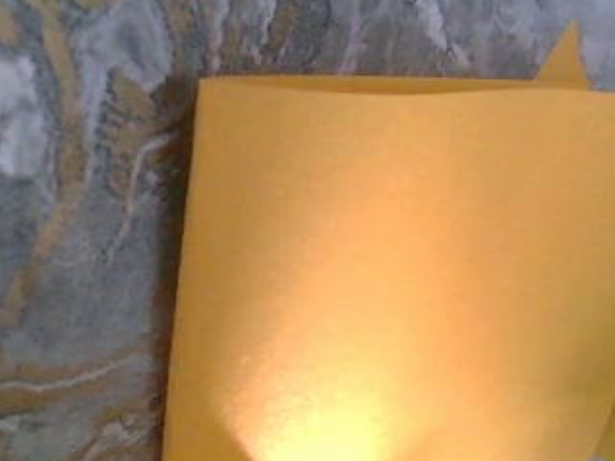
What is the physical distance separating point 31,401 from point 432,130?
4.7cm

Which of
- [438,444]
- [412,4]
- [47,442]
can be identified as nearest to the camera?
[47,442]

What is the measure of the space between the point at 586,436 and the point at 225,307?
0.321 ft

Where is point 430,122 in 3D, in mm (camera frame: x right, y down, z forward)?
(13, -11, 80)

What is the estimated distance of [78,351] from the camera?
2.34 inches

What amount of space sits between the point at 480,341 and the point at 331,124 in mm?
45

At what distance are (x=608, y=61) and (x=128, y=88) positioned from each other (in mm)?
99

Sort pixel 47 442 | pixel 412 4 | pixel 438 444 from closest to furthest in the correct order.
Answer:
1. pixel 47 442
2. pixel 412 4
3. pixel 438 444

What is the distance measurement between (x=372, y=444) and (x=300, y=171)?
40 millimetres

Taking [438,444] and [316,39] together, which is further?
[438,444]

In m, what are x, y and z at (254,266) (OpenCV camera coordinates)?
(-0.005, 0.003, 0.069)

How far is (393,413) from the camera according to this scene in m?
0.093

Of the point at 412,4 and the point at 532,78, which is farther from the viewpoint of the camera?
the point at 532,78

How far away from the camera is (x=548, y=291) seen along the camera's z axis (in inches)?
4.32

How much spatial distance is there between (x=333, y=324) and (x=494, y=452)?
0.170 feet

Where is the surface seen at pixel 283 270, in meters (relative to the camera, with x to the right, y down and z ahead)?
(-0.002, 0.004, 0.072)

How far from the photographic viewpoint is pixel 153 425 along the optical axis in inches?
2.68

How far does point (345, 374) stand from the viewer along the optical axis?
8.4cm

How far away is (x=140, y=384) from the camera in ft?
0.215

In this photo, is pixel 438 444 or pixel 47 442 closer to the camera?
pixel 47 442

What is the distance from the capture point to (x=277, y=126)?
0.066 m

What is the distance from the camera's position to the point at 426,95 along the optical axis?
0.079 m

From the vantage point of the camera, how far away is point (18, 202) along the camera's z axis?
0.052 m
